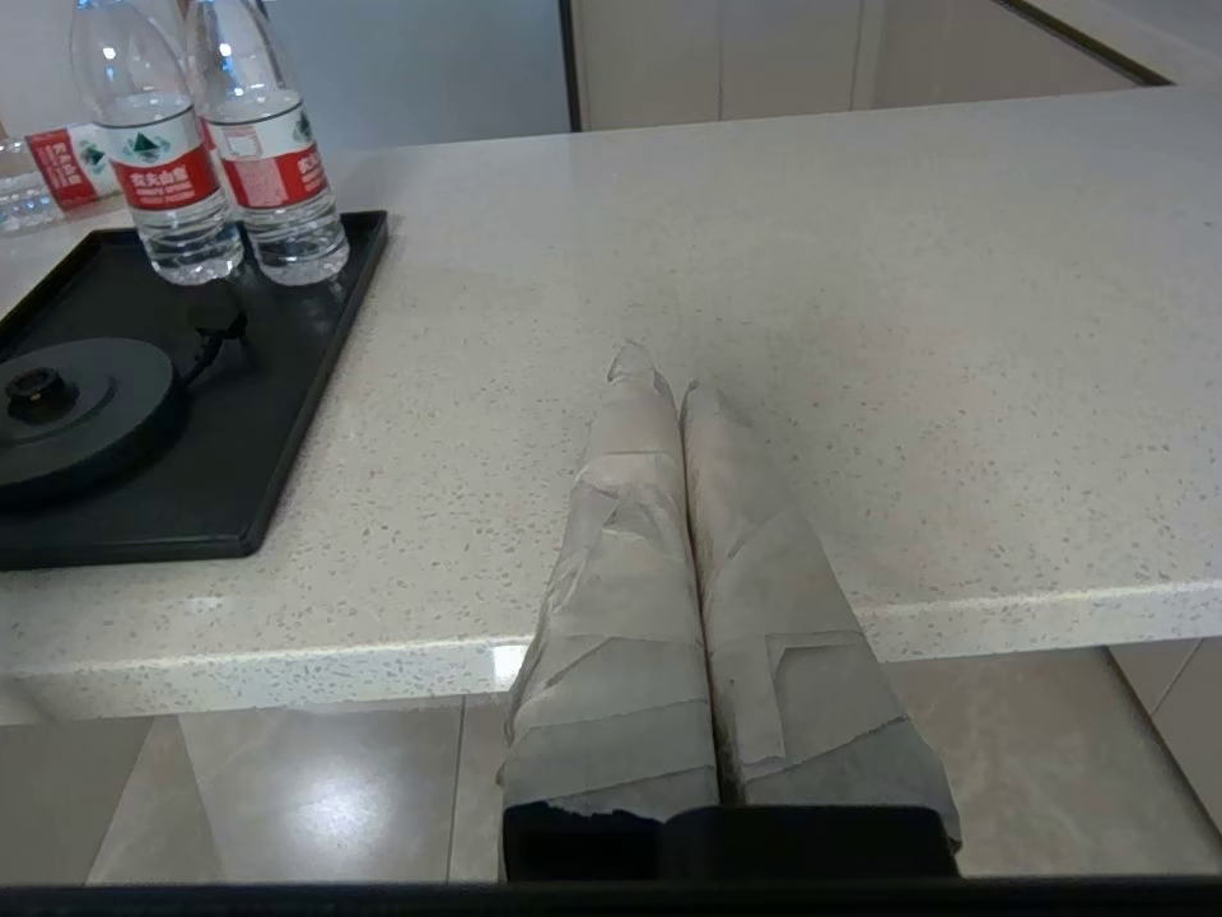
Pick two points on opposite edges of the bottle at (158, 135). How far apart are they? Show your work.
Real span ≈ 6.0 cm
Edges: (108, 153), (197, 122)
Span in pixels = √((197 - 108)² + (153 - 122)²) = 94 px
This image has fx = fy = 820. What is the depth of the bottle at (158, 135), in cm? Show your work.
Distance from the camera = focal length · real span / span in pixels = 820 · 6.0 / 94 = 52.3 cm
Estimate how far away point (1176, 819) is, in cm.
113.5
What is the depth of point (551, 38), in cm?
172.3
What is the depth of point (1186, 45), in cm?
83.2
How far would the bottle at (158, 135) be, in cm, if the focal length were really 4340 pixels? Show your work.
Distance from the camera = focal length · real span / span in pixels = 4340 · 6.0 / 94 = 277.0 cm
